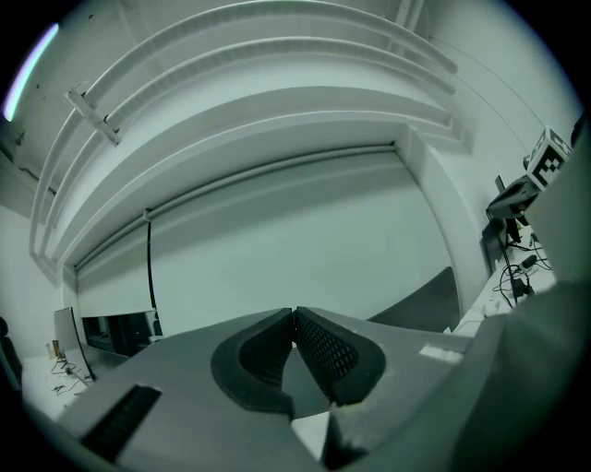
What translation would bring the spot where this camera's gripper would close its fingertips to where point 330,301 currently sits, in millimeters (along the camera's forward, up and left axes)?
(432, -216, -138)

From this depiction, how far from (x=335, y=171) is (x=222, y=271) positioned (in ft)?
2.55

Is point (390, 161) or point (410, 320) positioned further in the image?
point (390, 161)

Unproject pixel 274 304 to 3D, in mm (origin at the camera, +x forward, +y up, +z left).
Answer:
(540, -278, 83)

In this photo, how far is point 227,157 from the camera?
0.59 meters

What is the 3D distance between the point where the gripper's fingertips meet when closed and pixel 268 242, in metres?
0.52

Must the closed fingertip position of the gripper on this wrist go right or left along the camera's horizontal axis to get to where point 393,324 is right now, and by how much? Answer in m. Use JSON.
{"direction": "right", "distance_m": 0.253}

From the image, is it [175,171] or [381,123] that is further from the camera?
[381,123]

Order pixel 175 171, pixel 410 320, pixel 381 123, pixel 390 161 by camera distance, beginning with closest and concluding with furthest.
1. pixel 410 320
2. pixel 175 171
3. pixel 381 123
4. pixel 390 161

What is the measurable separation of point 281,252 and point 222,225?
1.054 feet

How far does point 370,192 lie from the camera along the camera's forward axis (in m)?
0.69

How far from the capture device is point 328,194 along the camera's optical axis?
67.7cm

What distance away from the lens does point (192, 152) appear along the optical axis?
51.4 centimetres

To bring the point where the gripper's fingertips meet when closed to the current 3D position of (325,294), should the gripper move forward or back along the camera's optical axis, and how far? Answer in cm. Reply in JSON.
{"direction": "forward", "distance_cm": 44.1}

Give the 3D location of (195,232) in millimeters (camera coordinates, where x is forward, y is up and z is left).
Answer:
(625, 24, 508)

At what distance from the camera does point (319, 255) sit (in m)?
0.59

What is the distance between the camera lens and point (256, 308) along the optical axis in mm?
535

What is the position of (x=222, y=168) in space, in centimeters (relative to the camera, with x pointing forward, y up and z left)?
(64.3, 36.6, 38.3)

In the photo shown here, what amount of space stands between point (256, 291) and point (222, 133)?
772mm

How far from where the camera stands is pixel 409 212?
0.66m

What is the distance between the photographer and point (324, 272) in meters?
0.58

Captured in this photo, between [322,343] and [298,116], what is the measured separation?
832 millimetres

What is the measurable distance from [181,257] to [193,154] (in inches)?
20.04

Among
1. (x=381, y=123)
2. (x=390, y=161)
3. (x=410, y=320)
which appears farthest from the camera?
(x=390, y=161)

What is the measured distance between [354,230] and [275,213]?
378 mm

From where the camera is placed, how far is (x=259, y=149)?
62.3cm
